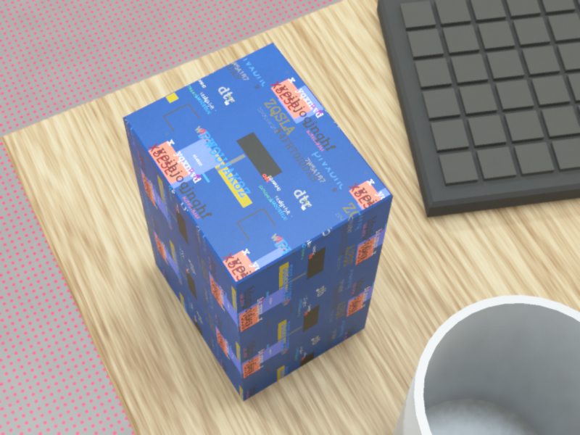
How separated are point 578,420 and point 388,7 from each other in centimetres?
24.8

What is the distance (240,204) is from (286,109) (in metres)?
0.044

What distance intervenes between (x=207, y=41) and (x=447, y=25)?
3.276 feet

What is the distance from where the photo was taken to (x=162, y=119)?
15.04 inches

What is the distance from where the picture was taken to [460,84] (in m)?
0.529

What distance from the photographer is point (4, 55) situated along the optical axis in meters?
1.494

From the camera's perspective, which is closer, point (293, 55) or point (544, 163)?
point (544, 163)

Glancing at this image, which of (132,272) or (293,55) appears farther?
(293,55)

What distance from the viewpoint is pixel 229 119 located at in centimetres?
38.3

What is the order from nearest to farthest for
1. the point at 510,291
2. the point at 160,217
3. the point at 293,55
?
1. the point at 160,217
2. the point at 510,291
3. the point at 293,55

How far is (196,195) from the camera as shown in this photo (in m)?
0.367

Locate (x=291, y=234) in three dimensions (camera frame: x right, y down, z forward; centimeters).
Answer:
(0.0, 0.6, 36.1)

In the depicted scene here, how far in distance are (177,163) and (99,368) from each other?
3.097 feet

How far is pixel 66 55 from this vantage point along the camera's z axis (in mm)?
1496

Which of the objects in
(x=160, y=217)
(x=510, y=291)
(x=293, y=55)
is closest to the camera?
(x=160, y=217)

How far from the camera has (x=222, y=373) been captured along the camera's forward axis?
470 millimetres

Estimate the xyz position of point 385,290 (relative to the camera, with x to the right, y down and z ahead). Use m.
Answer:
(0.045, 0.034, 0.490)

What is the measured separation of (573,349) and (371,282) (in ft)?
0.295

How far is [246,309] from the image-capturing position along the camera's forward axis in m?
0.376

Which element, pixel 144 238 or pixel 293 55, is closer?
pixel 144 238

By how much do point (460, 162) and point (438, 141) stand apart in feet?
0.050

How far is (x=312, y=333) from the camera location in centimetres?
44.2

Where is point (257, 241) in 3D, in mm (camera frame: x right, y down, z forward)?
(-11, 8, 359)
